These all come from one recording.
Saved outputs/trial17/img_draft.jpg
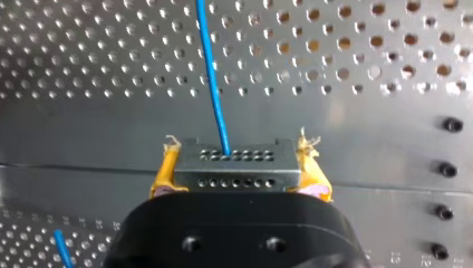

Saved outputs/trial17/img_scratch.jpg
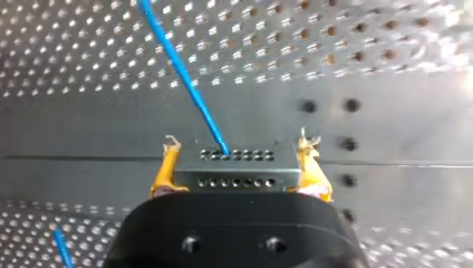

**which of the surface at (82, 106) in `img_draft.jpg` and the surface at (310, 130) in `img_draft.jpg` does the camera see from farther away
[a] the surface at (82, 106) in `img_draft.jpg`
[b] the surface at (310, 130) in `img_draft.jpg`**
a

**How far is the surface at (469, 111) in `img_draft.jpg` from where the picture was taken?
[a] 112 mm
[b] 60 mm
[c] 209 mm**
c

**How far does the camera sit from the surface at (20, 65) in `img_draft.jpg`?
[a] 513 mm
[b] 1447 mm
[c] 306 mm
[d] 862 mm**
c

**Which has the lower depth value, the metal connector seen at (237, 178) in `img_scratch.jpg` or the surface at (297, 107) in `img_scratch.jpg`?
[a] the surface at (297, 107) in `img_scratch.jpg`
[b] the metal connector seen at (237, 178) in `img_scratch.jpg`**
b

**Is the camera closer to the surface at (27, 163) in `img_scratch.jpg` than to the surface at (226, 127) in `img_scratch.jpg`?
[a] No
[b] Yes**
a

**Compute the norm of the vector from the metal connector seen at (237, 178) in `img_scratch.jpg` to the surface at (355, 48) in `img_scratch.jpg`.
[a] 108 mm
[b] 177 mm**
b

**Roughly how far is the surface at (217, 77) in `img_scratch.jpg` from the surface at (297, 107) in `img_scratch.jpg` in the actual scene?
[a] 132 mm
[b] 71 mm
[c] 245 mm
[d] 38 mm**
b

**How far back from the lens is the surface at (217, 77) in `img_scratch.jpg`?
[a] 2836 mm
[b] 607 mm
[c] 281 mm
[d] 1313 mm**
c

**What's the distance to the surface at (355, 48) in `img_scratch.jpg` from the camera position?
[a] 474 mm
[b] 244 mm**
b

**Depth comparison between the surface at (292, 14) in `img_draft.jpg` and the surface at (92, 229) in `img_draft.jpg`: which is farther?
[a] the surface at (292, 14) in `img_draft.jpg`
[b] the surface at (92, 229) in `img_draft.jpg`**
b

